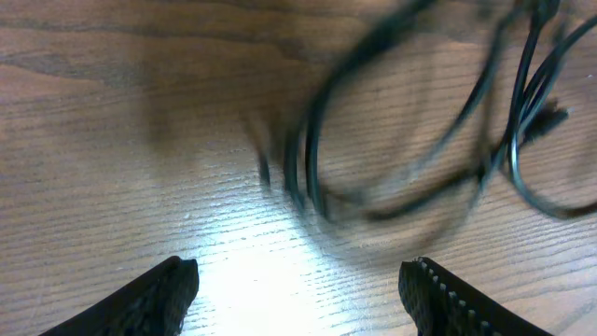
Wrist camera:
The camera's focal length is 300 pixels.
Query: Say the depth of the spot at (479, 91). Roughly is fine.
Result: Roughly 17cm from the viewpoint.
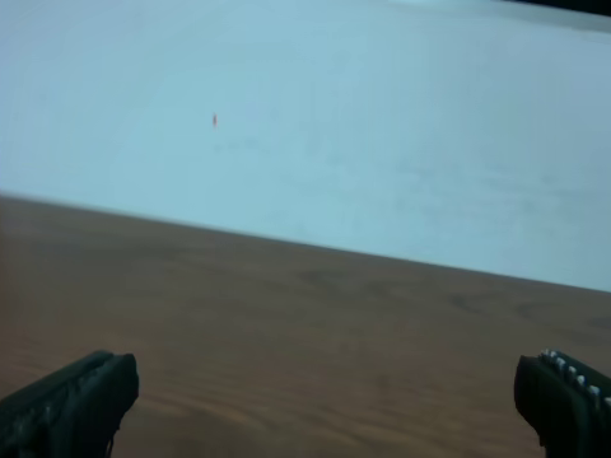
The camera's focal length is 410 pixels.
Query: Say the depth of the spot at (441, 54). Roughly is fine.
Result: Roughly 53cm from the viewpoint.
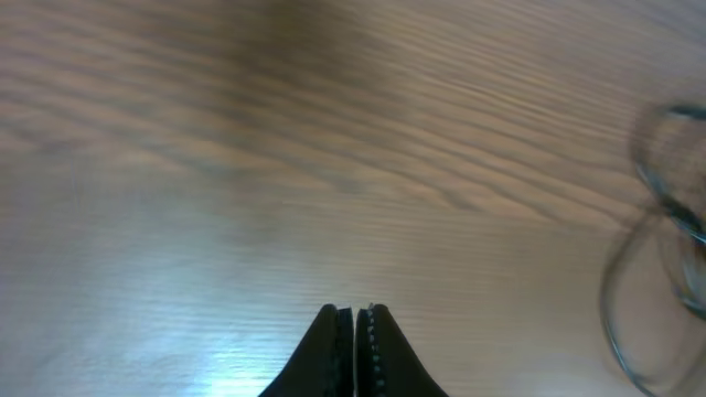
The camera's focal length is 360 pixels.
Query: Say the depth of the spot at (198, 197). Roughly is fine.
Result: Roughly 21cm from the viewpoint.
